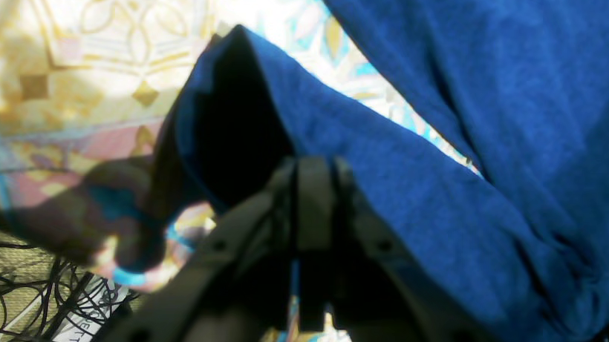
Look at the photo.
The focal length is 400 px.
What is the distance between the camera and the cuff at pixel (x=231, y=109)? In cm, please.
15.5
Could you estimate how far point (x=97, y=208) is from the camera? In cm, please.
14.3
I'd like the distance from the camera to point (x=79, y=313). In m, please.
0.756
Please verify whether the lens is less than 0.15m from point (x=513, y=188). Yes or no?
No
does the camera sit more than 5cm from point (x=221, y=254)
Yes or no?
Yes
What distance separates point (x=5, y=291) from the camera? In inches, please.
28.0
